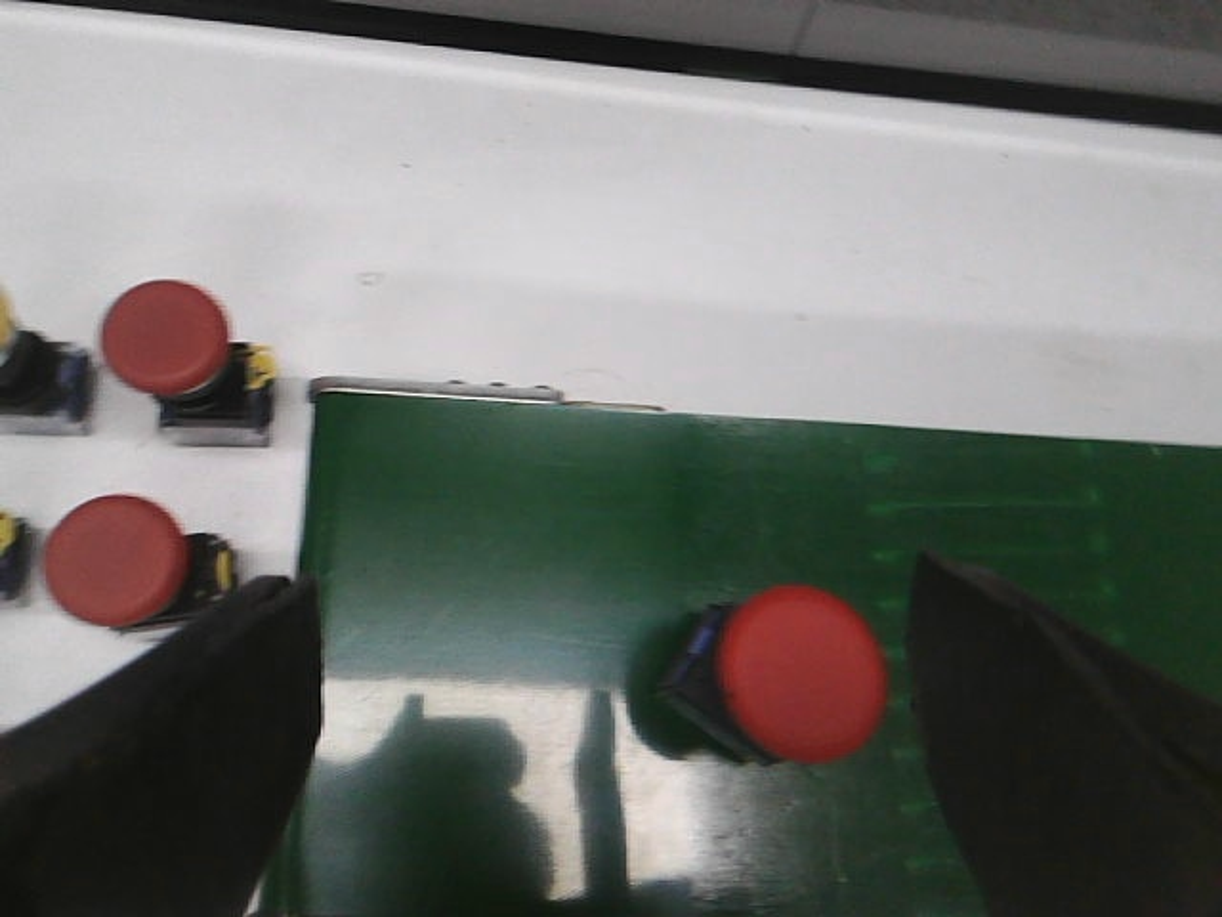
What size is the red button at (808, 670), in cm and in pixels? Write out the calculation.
Actual span ≈ 3.6 cm
Opposite edges: (725, 699), (879, 647)
Apparent span = √((879 − 725)² + (699 − 647)²) = 163 px
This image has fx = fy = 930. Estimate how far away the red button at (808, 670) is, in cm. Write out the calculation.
Depth = focal length × actual span / apparent span = 930 × 3.6 / 163 = 20.5 cm
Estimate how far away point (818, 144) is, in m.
0.430
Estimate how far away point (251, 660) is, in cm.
9.4
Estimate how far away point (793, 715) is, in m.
0.198
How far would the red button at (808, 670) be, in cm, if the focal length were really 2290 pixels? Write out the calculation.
Depth = focal length × actual span / apparent span = 2290 × 3.6 / 163 = 50.6 cm
